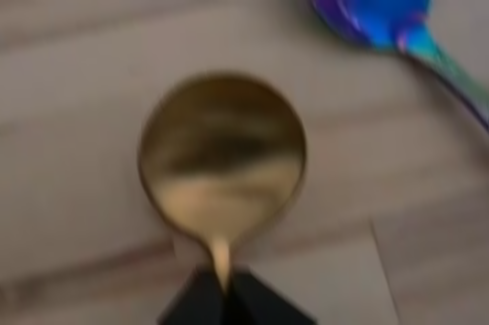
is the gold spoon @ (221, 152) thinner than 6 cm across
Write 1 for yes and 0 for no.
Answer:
1
